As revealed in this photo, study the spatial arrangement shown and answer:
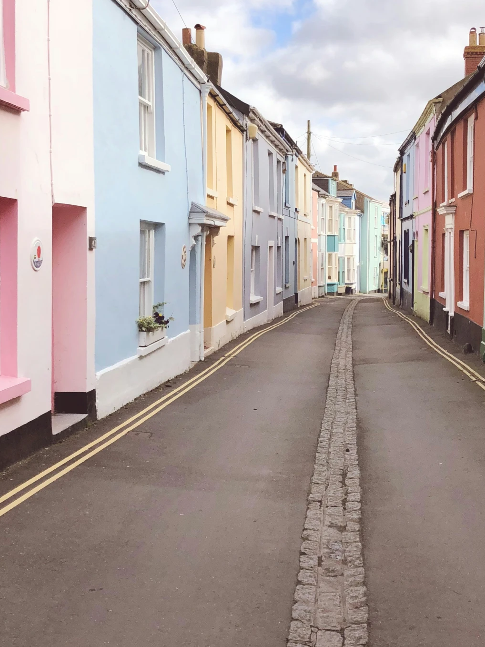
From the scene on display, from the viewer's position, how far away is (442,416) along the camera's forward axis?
415 inches

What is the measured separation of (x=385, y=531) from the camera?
6.30 m

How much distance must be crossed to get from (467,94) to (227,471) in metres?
12.7

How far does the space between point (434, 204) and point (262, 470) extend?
673 inches

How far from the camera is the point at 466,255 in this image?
1852 cm

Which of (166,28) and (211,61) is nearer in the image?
(166,28)

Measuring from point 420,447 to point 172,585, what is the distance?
454 cm

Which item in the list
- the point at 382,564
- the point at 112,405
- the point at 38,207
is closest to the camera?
the point at 382,564

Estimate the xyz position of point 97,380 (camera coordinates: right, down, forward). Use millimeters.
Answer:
(-1926, 757, 10307)

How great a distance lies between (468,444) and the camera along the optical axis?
9.02m

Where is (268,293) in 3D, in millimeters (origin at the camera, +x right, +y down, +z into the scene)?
(984, -1131, 28416)

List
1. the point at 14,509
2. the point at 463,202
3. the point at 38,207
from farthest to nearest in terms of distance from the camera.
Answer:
1. the point at 463,202
2. the point at 38,207
3. the point at 14,509

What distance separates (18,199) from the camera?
25.5ft

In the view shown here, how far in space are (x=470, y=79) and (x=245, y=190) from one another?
8110 mm

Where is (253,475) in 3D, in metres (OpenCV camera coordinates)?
(0.11, 1.54, 7.87)

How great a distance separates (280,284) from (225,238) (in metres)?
11.5

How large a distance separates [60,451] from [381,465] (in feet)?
11.6

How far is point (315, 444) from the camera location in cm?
918

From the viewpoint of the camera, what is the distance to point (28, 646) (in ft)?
14.3

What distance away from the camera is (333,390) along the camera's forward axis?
1276 cm

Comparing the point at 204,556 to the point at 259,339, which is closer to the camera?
the point at 204,556

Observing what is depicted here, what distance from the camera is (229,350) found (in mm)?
18385
